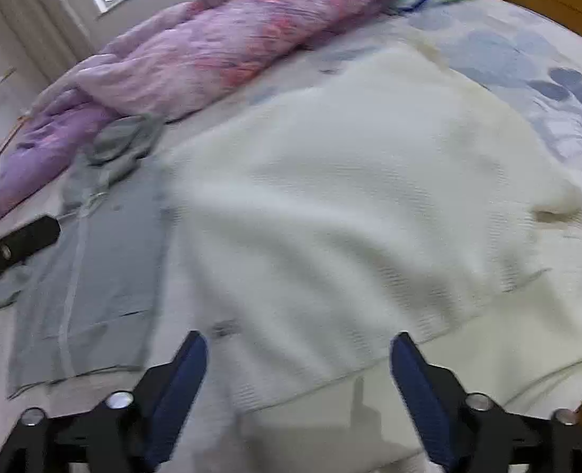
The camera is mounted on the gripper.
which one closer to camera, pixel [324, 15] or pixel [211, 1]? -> pixel [324, 15]
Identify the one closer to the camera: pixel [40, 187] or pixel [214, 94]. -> pixel [214, 94]
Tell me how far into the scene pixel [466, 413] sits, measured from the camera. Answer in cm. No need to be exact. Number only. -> 6
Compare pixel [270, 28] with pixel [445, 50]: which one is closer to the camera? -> pixel [445, 50]
